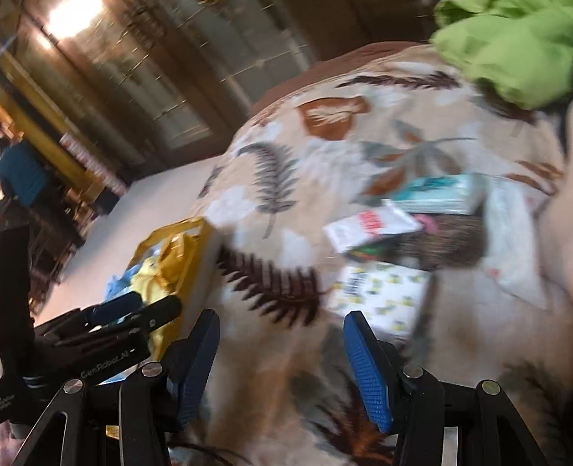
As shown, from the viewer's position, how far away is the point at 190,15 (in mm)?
874

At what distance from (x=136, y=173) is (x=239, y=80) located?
162.0 centimetres

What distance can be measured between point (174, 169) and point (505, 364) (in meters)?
2.115

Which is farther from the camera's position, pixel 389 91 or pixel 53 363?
pixel 389 91

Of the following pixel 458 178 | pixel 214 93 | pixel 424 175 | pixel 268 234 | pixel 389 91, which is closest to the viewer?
pixel 458 178

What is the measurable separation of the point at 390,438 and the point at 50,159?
2.919m

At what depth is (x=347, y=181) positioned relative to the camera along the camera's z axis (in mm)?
313

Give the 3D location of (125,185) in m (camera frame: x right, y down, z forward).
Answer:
(-1.530, -0.471, 2.346)

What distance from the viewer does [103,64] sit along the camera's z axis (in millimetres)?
1223

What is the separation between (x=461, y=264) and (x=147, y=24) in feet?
4.863

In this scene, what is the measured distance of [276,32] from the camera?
876mm

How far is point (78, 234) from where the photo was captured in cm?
232.8

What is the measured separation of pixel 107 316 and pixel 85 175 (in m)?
2.676

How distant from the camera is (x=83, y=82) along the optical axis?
1397 mm

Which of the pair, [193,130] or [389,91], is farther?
[193,130]

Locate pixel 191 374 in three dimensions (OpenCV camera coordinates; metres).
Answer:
(-0.030, 0.044, 0.076)

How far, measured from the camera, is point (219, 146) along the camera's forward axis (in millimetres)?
1585

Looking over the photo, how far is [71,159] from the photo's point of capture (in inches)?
77.86

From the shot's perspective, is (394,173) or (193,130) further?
(193,130)

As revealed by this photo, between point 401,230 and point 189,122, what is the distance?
63.07 inches

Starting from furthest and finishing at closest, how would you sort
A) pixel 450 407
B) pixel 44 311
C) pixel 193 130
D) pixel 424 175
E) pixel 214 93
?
pixel 44 311
pixel 193 130
pixel 214 93
pixel 424 175
pixel 450 407

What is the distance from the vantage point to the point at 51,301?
6.671 ft

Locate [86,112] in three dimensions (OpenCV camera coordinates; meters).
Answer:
(-1.654, -1.040, 1.748)
